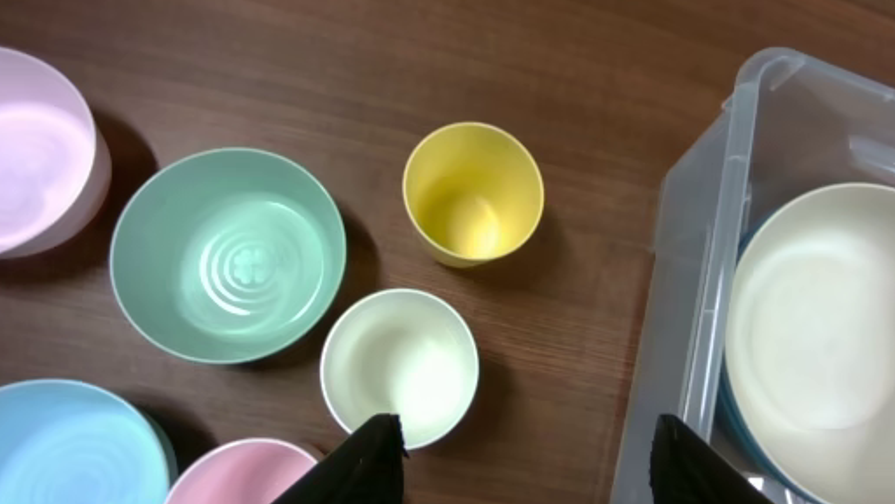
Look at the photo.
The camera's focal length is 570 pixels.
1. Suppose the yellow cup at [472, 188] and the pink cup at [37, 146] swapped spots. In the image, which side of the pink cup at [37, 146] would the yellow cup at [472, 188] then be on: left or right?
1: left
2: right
1
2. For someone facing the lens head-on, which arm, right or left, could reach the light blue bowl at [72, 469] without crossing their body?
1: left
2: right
2
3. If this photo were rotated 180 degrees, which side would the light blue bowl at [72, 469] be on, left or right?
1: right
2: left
1
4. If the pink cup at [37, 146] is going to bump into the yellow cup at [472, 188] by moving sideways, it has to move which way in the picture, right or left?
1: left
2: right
2
